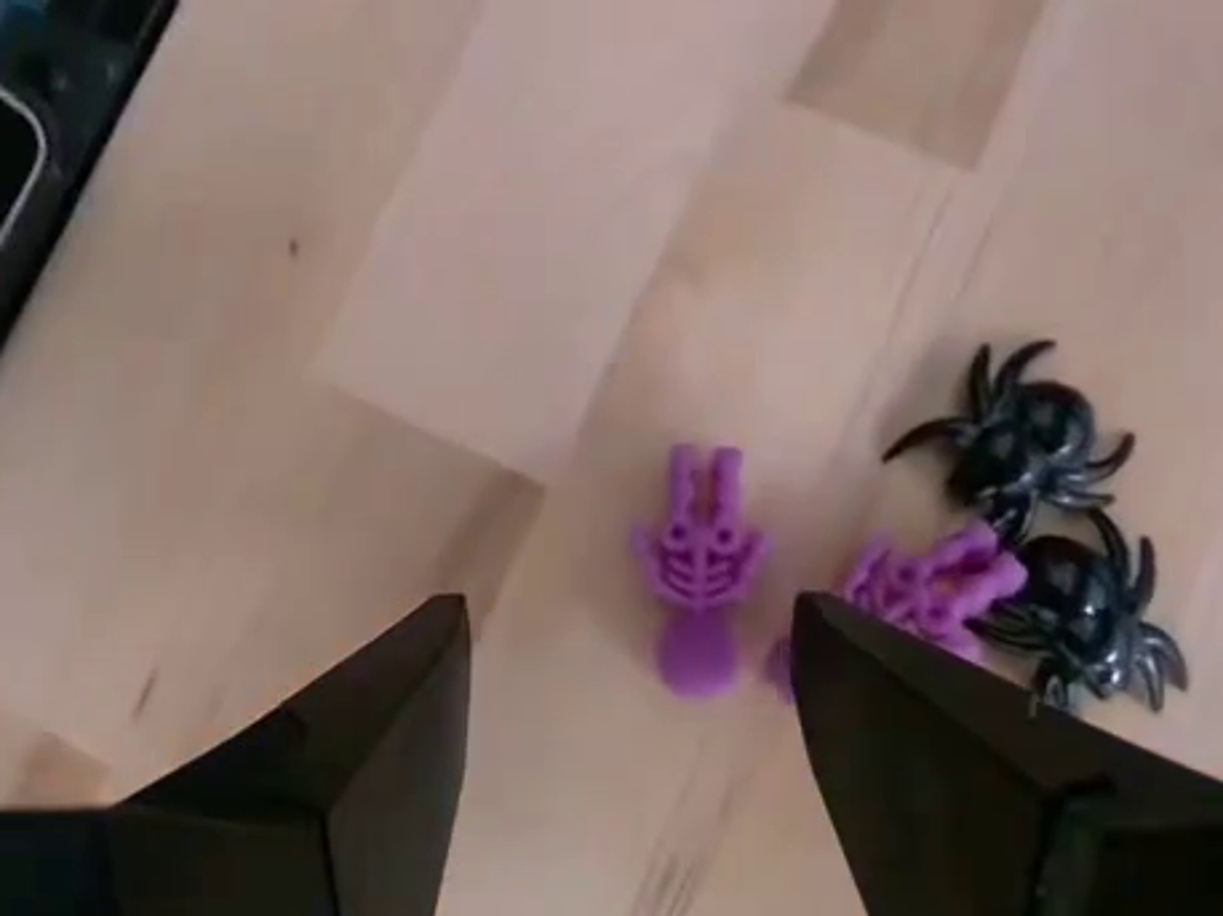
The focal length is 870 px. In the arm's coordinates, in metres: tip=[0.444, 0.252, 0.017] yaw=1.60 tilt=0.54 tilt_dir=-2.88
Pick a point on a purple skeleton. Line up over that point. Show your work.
Purple skeleton: pixel (700, 567)
Going straight down, the gripper lands at: (649, 625)
Offset right in the image: about 0.007 m
Offset up in the image: about 0.008 m
Image right, in the arm's axes = (cos(yaw), sin(yaw)) = (cos(1.60), sin(1.60)) = (-0.029, 1.000)
Image up, in the arm's axes = (-sin(yaw), cos(yaw)) = (-1.000, -0.029)
Move = offset right * image right + offset up * image up = 0.007 * (-0.029, 1.000) + 0.008 * (-1.000, -0.029) = (-0.008, 0.007) m
Target = tip + move = (0.444, 0.252) + (-0.008, 0.007) = (0.436, 0.259) m
Length of the move = sqrt((-0.008)^2 + 0.007^2) = 0.011 m
Lined up before moving (within 0.02 m)? 0.011 < 0.02, so yes
